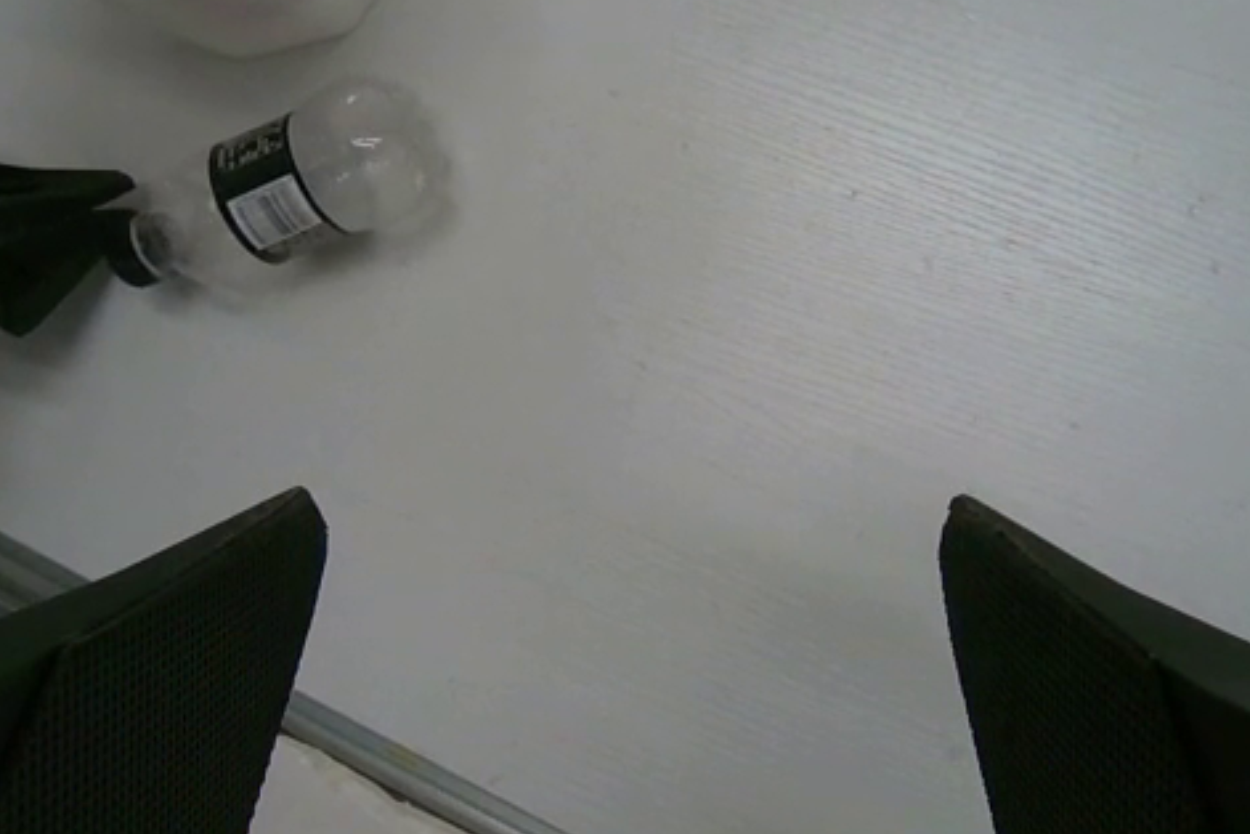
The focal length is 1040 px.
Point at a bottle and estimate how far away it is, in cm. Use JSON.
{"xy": [343, 168], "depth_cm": 43.7}
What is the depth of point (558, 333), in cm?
45.8
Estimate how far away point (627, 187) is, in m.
0.456
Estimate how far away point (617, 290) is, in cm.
45.3
